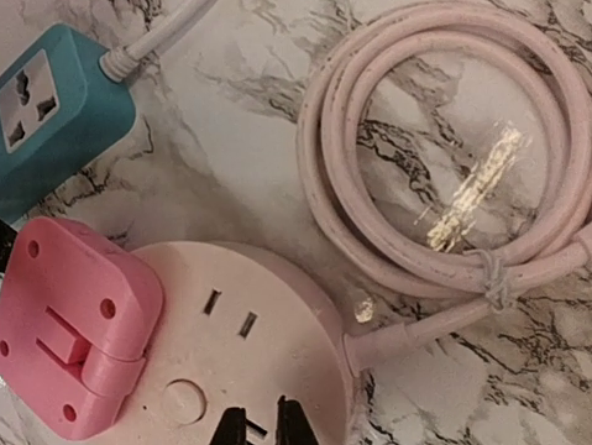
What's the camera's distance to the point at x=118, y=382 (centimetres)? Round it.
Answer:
Approximately 11 centimetres.
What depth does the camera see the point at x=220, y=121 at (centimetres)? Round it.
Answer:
Approximately 15 centimetres.
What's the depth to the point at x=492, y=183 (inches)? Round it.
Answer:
Approximately 5 inches.
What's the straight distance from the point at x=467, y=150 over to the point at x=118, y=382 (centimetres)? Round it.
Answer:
Approximately 13 centimetres.
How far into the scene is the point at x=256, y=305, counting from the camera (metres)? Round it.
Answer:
Approximately 0.12 metres.
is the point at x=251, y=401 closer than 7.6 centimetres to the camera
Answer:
No.
